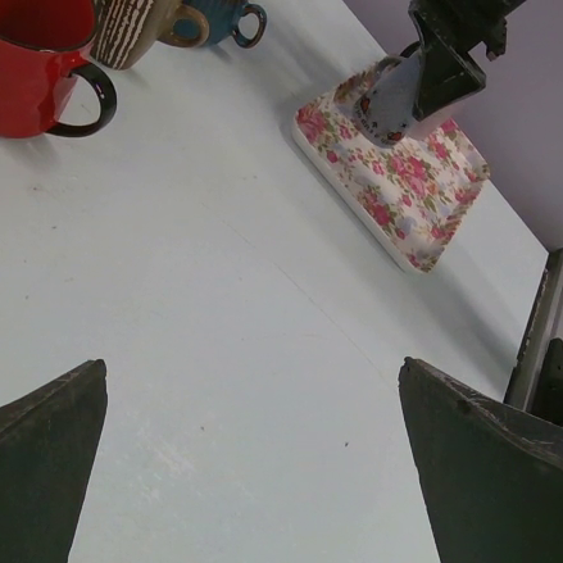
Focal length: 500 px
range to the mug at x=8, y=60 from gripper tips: 24.1 centimeters
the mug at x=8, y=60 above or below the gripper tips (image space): above
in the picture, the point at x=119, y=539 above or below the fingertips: below
